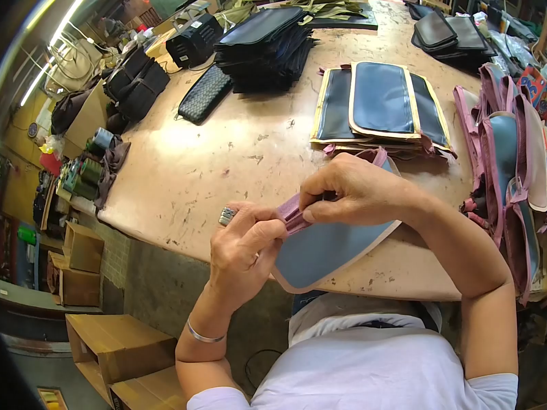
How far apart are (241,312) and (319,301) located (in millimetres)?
799

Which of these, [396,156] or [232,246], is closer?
[232,246]

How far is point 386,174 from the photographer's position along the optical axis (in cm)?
15.4

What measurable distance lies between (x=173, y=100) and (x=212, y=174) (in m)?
0.37

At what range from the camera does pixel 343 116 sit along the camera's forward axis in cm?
34.2

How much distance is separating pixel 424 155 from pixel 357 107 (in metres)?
0.14

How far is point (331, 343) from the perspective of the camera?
0.22 m

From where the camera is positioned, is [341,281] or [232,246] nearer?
[232,246]

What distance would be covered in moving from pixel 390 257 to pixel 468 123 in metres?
0.31

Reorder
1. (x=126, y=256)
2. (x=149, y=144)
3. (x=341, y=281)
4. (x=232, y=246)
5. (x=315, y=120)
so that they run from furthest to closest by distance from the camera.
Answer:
(x=126, y=256) > (x=149, y=144) > (x=315, y=120) > (x=341, y=281) > (x=232, y=246)

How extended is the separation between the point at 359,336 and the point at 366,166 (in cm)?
21.6

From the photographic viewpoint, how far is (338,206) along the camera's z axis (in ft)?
0.53

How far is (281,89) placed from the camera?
0.41 meters

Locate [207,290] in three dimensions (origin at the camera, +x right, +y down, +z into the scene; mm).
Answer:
(-72, 91, 205)

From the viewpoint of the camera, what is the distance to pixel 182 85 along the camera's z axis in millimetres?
579

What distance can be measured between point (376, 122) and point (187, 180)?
15.34 inches

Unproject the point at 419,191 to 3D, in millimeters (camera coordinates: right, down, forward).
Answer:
(121, -12, 144)

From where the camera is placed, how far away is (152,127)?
555 mm

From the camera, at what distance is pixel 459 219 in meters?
0.14

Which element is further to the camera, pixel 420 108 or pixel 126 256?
pixel 126 256

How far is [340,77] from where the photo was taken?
15.01 inches

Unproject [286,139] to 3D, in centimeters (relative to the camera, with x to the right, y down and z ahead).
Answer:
(2.3, -12.6, 39.2)

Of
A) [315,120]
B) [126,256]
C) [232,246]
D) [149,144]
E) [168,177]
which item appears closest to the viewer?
[232,246]
